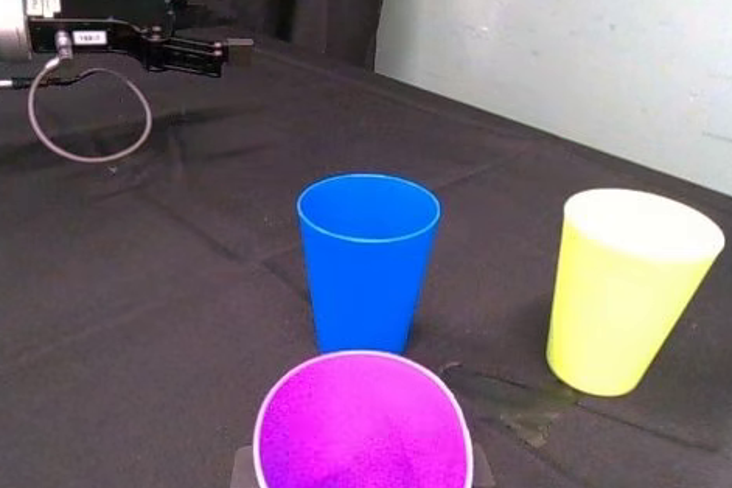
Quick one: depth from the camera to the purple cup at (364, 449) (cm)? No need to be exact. Around 19cm
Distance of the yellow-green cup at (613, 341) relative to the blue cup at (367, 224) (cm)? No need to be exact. Around 13cm
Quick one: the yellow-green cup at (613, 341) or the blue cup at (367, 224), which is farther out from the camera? The blue cup
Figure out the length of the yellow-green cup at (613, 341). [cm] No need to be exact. Around 9cm
